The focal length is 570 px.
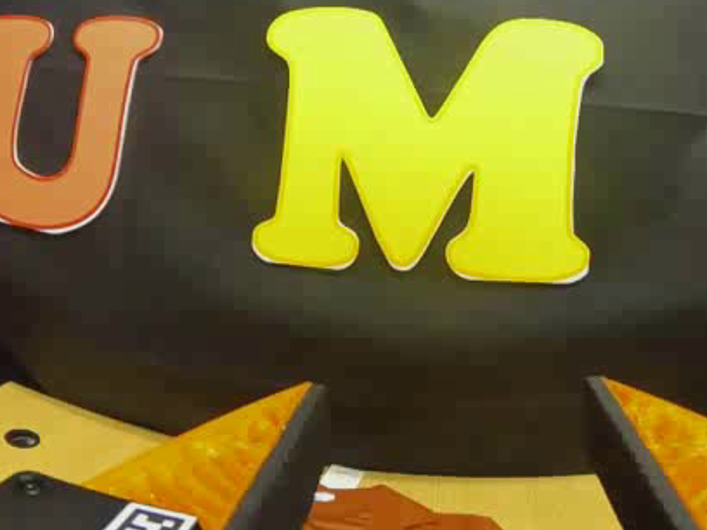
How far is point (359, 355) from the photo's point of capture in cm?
60.6

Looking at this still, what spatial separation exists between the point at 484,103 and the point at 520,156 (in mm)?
71

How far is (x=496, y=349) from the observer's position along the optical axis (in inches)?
22.64

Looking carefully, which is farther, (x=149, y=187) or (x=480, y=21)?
(x=149, y=187)

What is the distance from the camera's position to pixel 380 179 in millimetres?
545

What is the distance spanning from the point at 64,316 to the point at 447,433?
1.626 feet

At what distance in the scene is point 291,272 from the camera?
1.961ft

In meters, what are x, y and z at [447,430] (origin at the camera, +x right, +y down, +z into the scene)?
(0.101, 0.226, 0.627)

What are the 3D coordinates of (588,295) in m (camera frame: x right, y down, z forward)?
(0.242, 0.044, 0.546)

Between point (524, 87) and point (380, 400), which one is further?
point (380, 400)

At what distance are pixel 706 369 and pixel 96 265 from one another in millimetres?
739

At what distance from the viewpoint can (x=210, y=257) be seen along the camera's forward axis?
617mm

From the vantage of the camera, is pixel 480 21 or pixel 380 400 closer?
pixel 480 21

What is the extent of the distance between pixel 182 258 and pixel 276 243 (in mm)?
124

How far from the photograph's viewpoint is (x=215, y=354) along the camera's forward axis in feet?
2.150

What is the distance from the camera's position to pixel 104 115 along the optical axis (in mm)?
591

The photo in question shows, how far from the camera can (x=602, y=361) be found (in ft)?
1.860

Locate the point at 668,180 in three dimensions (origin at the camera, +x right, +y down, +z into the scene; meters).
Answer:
(0.323, -0.087, 0.500)

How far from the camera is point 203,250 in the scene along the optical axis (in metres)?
0.616

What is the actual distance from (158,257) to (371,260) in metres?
0.254

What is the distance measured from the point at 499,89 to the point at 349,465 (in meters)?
0.530
